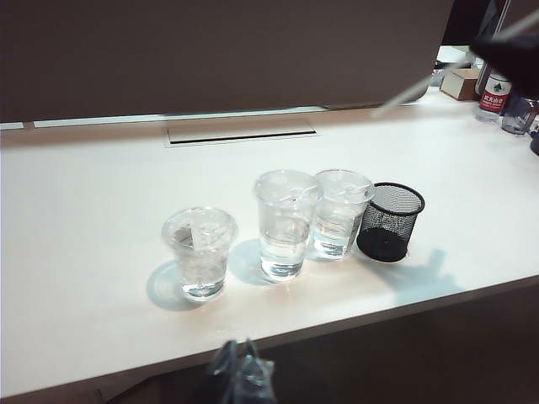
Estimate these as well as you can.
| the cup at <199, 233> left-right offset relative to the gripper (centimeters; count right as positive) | -9.8 |
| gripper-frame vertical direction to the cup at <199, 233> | down |
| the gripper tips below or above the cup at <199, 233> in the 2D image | below |
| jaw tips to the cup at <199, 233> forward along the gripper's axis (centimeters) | 36.2 |
